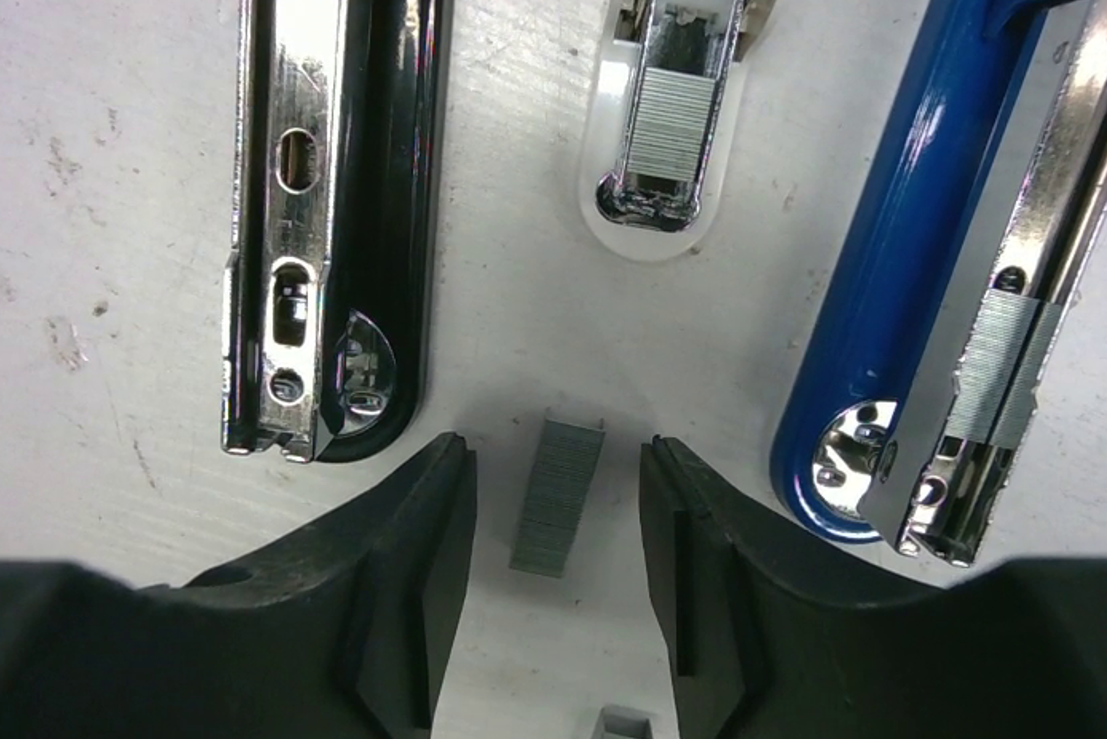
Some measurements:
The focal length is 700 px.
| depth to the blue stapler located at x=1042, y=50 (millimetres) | 111 |
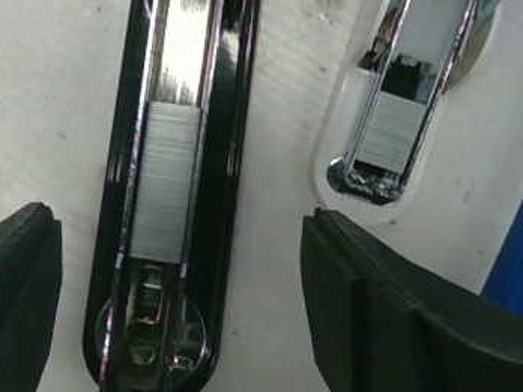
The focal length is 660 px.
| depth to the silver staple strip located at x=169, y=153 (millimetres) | 150 |
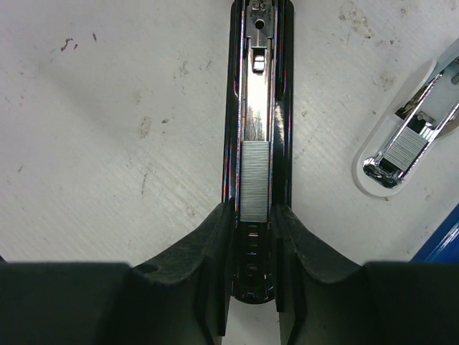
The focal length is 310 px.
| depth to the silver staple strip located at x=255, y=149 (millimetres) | 142 |
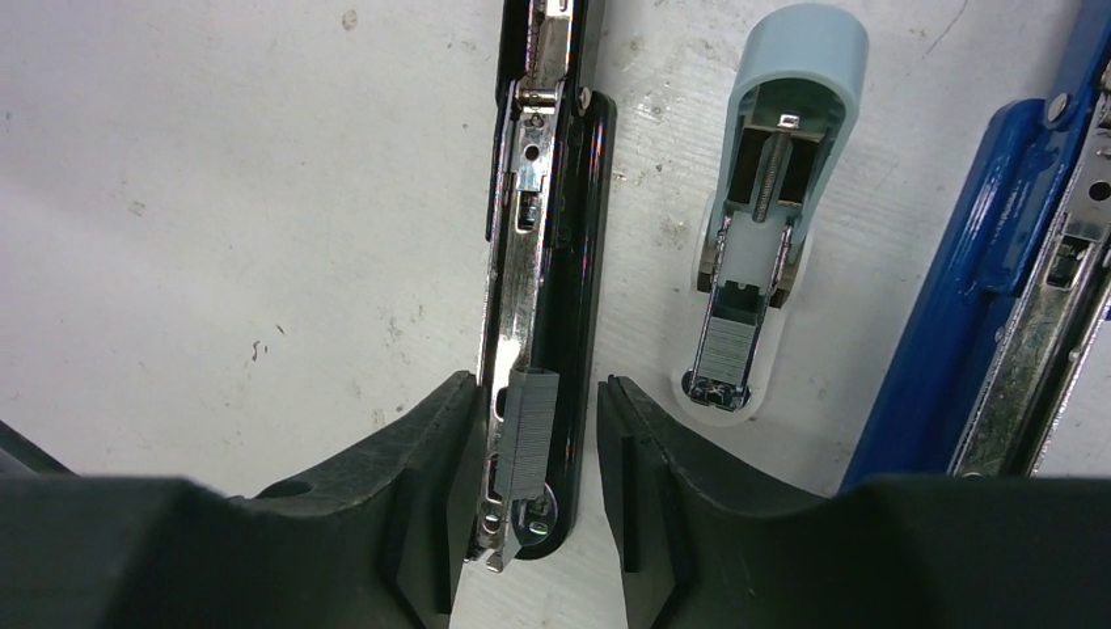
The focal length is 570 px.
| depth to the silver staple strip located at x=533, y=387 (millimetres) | 156 |
